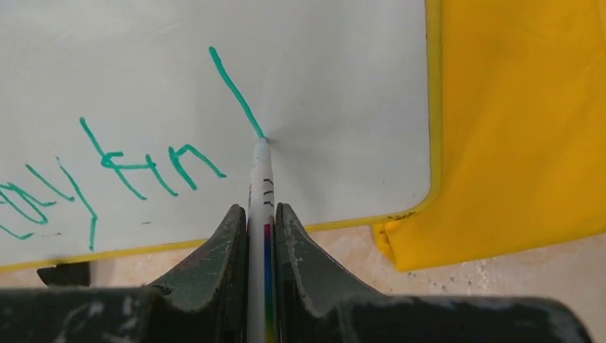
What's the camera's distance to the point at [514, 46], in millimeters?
230
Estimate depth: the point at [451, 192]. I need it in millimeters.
235
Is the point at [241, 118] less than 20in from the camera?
yes
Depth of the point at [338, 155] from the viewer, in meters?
0.212
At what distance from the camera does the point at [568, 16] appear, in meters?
0.224
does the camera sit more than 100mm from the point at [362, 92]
yes
